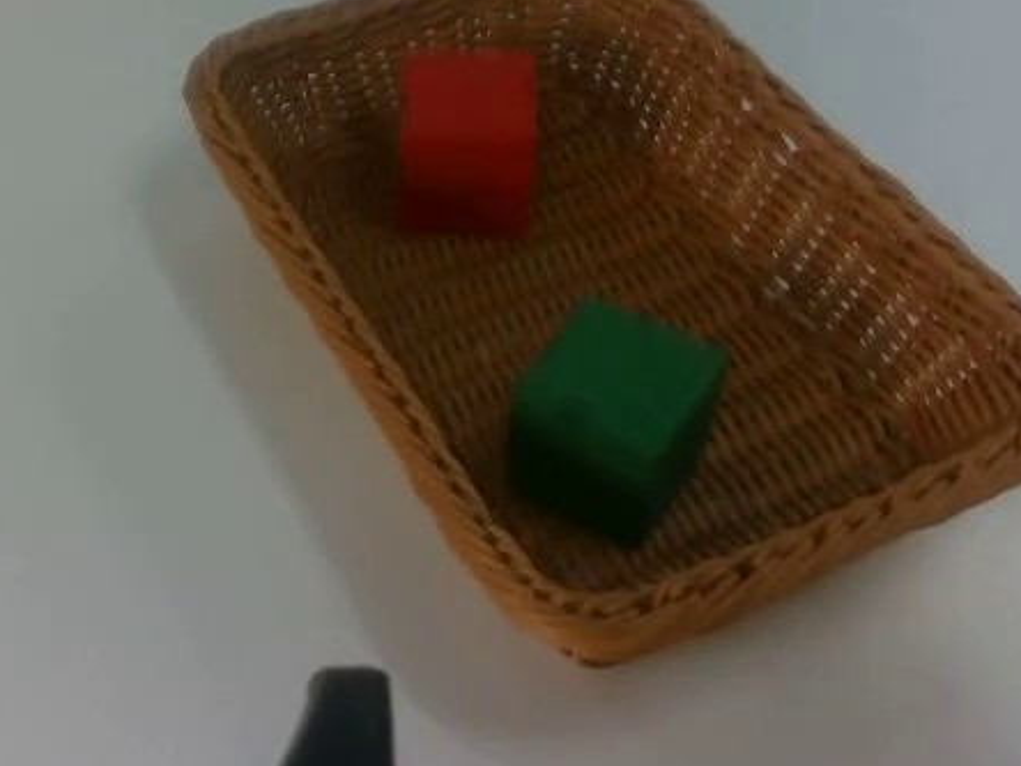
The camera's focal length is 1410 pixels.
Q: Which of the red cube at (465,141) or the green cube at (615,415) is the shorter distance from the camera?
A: The green cube.
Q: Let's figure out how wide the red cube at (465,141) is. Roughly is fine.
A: Roughly 5 cm.
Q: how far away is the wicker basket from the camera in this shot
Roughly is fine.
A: Roughly 46 cm.
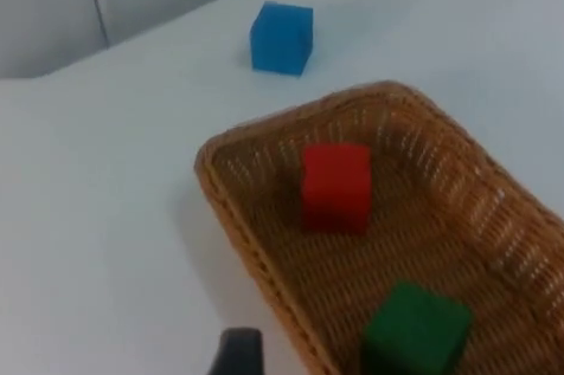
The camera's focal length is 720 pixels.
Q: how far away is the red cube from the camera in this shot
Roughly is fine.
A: Roughly 53 cm.
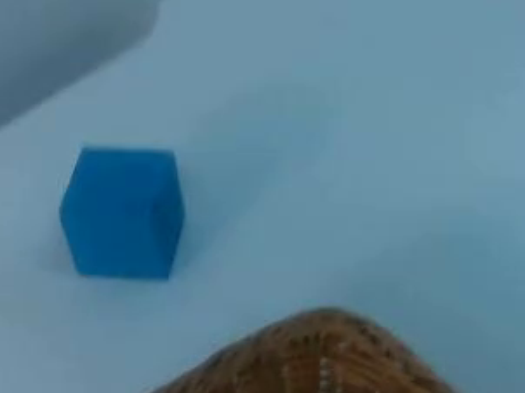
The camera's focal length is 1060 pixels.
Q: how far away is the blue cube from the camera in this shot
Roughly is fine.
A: Roughly 54 cm.
